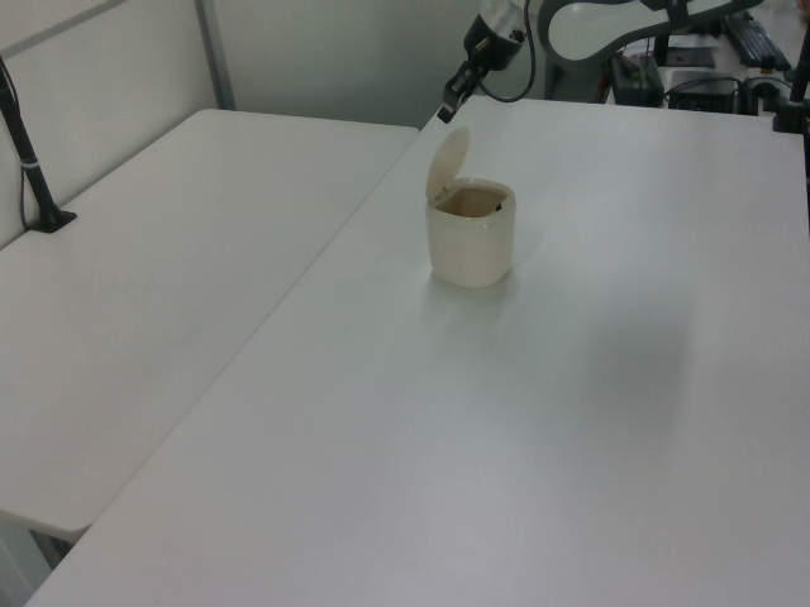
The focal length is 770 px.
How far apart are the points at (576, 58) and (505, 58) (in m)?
0.170
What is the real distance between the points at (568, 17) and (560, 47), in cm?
3.7
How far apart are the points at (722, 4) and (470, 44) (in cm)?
34.4
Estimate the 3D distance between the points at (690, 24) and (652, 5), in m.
0.048
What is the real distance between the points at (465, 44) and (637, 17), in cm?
27.6
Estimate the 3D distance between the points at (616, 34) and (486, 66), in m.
0.228
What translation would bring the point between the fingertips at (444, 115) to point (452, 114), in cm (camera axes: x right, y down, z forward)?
1.1, 0.2, -1.8
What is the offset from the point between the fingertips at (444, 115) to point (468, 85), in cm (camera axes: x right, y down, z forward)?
3.0, -2.4, -8.3
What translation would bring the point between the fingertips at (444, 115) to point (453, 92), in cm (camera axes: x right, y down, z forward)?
0.7, -0.8, -10.0
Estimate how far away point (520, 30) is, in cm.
102.5
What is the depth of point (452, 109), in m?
1.168
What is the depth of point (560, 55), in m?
0.926
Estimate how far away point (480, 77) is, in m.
1.109
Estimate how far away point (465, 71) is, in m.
1.093
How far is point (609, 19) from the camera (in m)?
0.884
